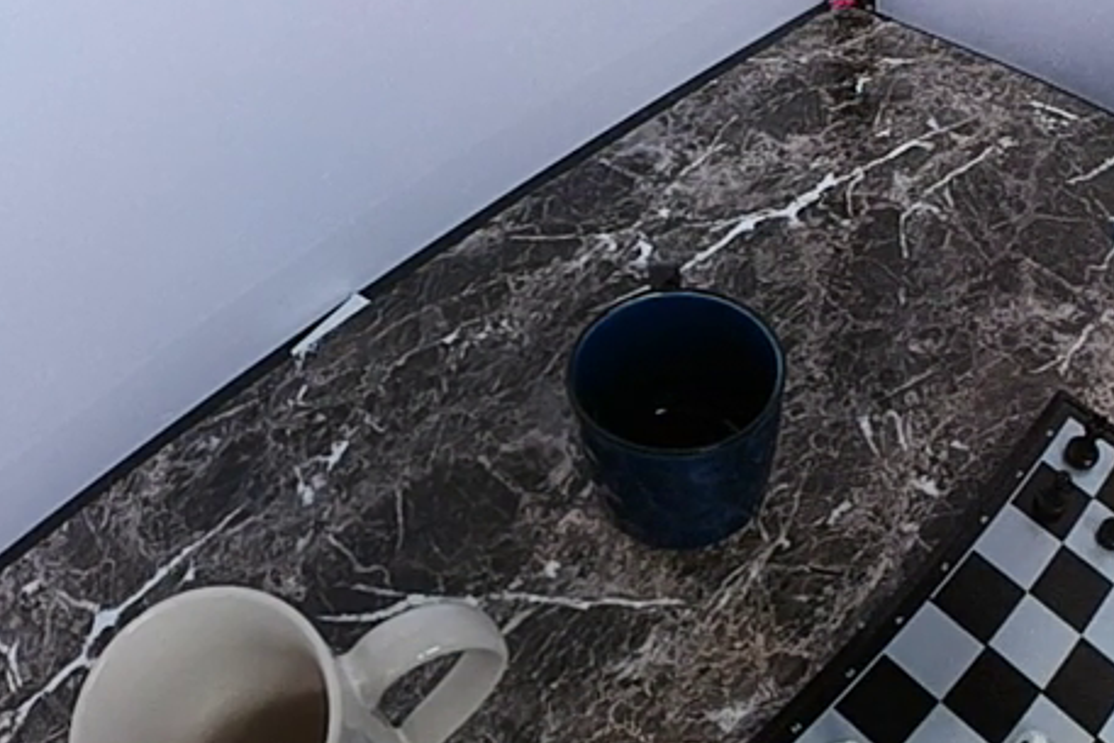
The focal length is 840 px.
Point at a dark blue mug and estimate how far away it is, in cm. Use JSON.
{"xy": [678, 366], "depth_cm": 37.8}
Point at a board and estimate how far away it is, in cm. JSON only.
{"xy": [1029, 627], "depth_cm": 28.5}
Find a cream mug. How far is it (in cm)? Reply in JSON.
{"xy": [218, 705], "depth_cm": 27.7}
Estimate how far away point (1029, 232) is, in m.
0.435
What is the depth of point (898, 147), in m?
0.510
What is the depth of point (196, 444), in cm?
48.3
